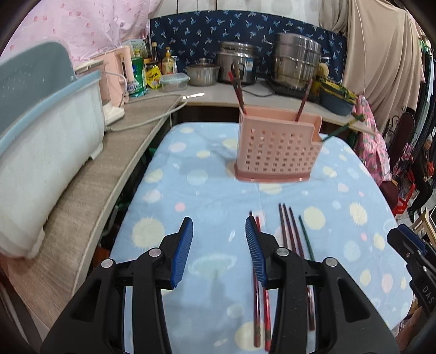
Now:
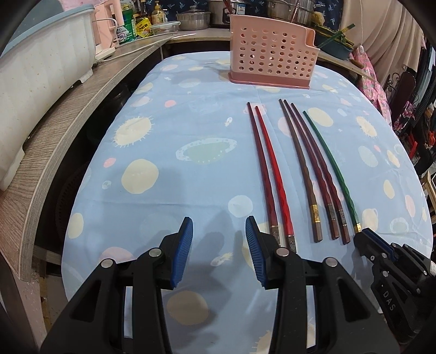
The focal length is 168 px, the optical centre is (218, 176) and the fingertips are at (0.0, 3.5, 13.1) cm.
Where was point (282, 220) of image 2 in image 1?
[264, 320]
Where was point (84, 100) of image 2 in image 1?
[100, 197]
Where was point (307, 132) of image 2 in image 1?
[298, 242]
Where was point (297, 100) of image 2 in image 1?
[295, 201]
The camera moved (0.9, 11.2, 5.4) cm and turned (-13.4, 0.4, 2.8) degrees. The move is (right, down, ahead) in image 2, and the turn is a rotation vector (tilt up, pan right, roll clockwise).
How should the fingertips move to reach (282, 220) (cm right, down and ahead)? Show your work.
Match in image 1: (264, 320)
Lens distortion: too large to triangulate
Estimated depth ≈ 15.2 cm
Right of the camera ≈ 6.3 cm
Down from the camera ≈ 4.4 cm
Offset = (right, down, depth) - fingertips = (6.3, 4.4, 15.2) - (0.0, 3.5, 13.1) = (6.3, 0.9, 2.1) cm
Between the fingers? no
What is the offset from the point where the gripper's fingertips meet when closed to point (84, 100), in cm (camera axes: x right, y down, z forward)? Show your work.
Match in image 1: (100, 197)
Lens distortion: too large to triangulate
Estimated depth ≈ 18.0 cm
Right of the camera ≈ -21.2 cm
Down from the camera ≈ -12.0 cm
Offset = (right, down, depth) - fingertips = (-21.2, -12.0, 18.0) - (0.0, 3.5, 13.1) = (-21.2, -15.5, 4.9) cm
Between the fingers? no
